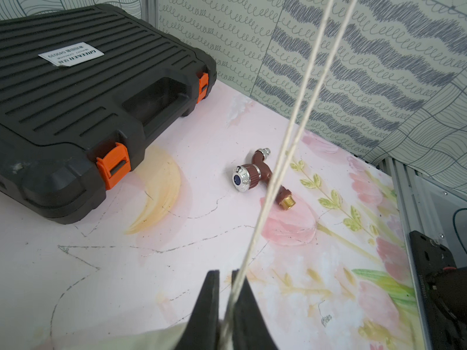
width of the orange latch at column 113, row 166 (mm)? 37 mm
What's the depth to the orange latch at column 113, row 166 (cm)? 22.5 cm
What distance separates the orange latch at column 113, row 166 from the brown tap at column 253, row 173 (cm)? 18.7 cm
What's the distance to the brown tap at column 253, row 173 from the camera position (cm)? 29.9 cm
